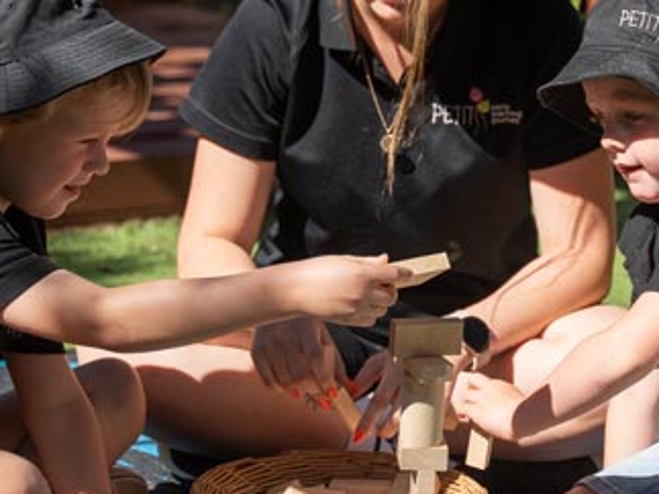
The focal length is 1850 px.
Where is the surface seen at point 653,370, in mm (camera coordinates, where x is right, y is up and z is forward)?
(570, -217, 3236)

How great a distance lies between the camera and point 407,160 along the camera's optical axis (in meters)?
3.43

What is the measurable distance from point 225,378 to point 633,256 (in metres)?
0.80

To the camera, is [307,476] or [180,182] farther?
[180,182]

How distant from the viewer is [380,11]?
3.31 meters

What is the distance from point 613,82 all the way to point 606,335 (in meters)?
0.44

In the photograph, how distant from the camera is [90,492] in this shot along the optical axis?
3.09 metres

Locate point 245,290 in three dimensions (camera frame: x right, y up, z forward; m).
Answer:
(-0.12, -0.06, 2.66)

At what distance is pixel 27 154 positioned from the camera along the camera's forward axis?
9.47ft

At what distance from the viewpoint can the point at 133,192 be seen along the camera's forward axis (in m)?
5.66

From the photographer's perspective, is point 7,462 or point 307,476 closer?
point 7,462

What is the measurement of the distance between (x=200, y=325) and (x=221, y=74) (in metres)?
0.87

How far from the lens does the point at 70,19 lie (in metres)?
2.83

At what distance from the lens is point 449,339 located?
8.91 feet

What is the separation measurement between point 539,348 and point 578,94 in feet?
1.63

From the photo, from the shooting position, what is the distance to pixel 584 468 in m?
3.60

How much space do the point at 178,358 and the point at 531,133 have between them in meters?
0.79

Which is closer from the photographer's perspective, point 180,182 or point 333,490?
point 333,490

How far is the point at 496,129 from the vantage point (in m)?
3.46

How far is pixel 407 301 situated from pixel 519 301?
0.71ft

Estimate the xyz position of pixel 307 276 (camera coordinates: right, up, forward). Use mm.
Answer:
(-31, -42, 2611)

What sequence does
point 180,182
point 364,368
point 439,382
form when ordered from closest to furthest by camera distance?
point 439,382, point 364,368, point 180,182

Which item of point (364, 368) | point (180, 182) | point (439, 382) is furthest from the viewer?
point (180, 182)
